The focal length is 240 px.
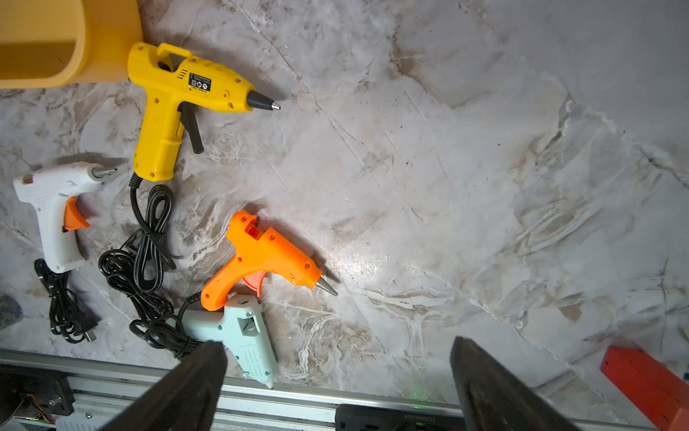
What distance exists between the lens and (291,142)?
0.749 feet

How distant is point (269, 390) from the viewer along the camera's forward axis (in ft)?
1.01

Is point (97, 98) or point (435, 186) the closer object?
point (435, 186)

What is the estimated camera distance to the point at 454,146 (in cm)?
20.9

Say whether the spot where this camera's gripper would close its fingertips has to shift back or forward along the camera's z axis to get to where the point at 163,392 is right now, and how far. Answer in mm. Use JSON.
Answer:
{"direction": "back", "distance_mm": 28}

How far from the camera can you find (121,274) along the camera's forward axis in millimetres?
257

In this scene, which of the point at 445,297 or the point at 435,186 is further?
the point at 445,297

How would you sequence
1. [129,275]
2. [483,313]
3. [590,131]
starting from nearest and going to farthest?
[590,131] < [483,313] < [129,275]

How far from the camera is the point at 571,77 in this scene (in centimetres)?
18.6

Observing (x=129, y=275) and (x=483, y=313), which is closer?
(x=483, y=313)

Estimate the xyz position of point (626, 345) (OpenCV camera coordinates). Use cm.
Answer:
(27.5, 11.7, 23.1)

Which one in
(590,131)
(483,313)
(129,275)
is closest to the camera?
(590,131)

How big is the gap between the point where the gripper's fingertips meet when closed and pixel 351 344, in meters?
0.20

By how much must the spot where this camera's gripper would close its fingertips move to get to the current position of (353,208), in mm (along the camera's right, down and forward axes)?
(13, -55, 140)

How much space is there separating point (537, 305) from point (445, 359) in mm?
103

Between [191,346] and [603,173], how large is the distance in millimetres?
418

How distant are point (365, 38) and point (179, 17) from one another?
6.63 inches

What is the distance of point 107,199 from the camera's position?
275 mm

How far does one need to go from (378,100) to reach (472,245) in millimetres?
152

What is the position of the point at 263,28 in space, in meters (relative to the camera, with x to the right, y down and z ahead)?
(-0.066, -0.149, 0.208)

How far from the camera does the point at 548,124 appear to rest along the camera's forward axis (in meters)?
0.20

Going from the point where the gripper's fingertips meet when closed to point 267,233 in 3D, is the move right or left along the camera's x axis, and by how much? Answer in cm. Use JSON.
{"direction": "left", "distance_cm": 7.1}

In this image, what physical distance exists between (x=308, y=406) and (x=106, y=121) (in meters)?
0.38

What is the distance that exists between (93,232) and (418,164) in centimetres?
38.1

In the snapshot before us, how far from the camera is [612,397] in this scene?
24.6 centimetres

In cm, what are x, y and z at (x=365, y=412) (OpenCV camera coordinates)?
(3.1, 22.1, 28.8)

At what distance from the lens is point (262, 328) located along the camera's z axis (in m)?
0.27
